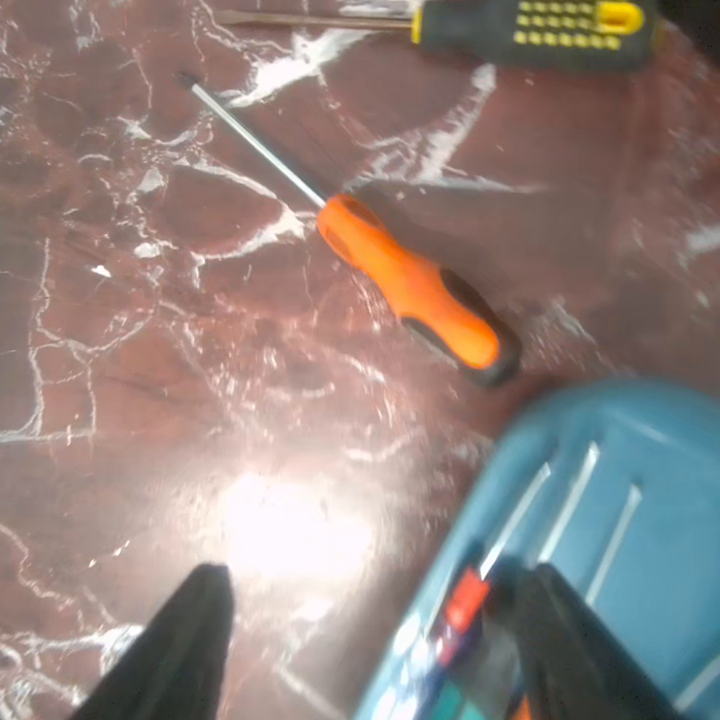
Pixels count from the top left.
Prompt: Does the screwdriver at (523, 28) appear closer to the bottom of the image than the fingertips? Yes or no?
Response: No.

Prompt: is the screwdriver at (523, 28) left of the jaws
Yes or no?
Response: No

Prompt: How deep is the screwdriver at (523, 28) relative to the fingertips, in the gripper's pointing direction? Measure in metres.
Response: The screwdriver at (523, 28): 0.156 m.

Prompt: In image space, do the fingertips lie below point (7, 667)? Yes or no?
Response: No.

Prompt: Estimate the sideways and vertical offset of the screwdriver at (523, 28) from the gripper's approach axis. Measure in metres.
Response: It's 0.057 m to the right and 0.091 m up.

